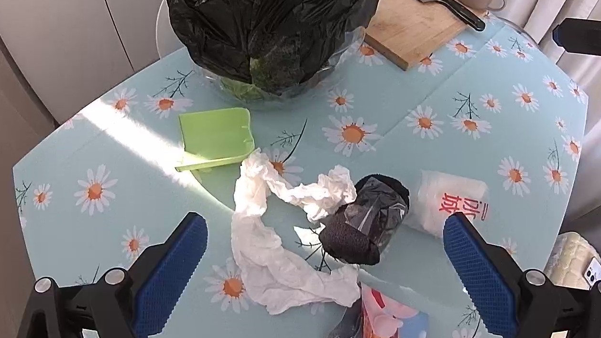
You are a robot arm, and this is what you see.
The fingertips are 0.16 m off the work surface.
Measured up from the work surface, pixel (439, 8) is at 0.02 m.
